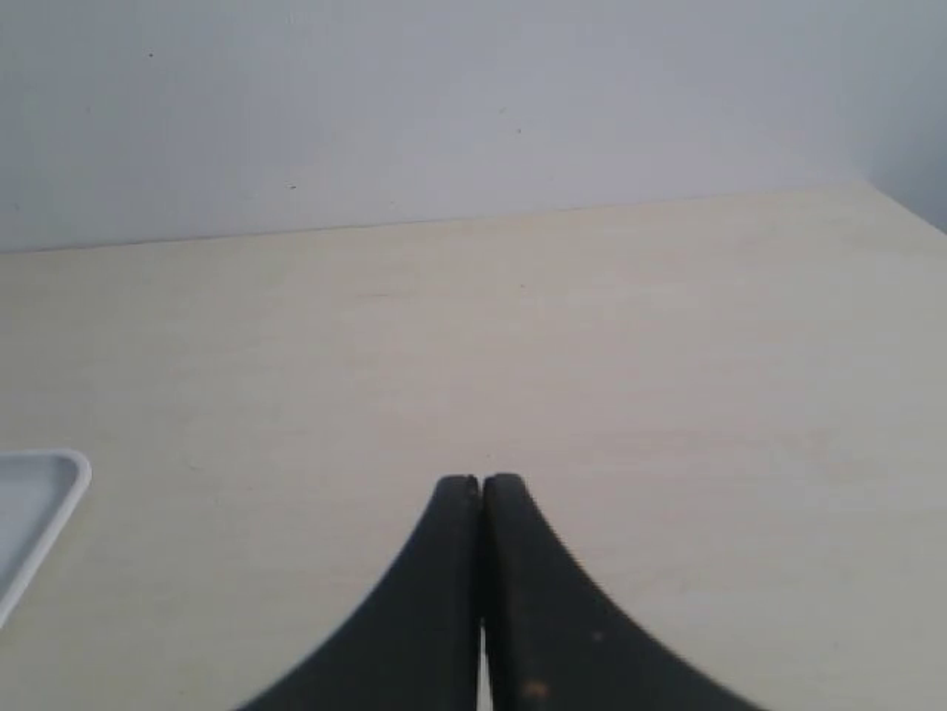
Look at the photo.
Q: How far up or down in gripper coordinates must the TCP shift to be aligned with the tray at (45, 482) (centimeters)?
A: 14.9 down
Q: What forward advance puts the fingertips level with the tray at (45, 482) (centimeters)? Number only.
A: 25.1
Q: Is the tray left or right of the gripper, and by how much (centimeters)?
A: 23.3 to the left
